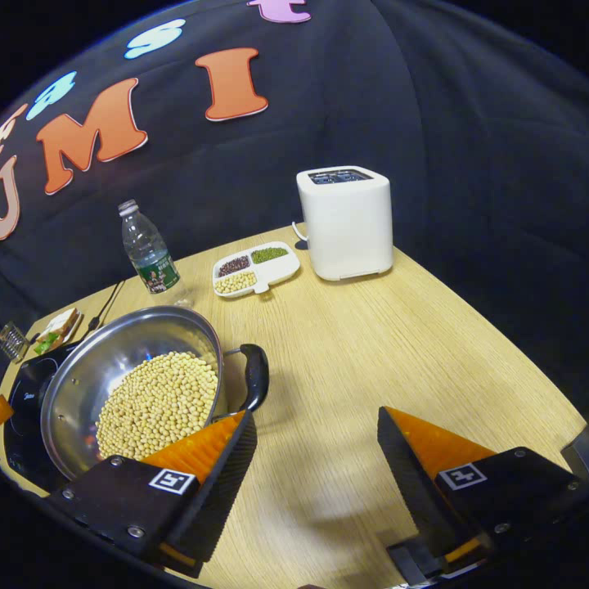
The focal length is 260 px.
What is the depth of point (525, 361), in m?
0.204
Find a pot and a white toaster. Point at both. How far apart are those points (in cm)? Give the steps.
Pot: at (114, 352), depth: about 27.8 cm
White toaster: at (346, 221), depth: about 33.0 cm
Gap across the image: about 37.3 cm
Depth gap = 33.0 - 27.8 = 5.2 cm
Total distance = sqrt(gap across the image^2 + depth gap^2) = sqrt(37.3^2 + 5.2^2) = 37.7 cm
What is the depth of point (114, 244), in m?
0.595
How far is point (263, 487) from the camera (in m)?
0.161
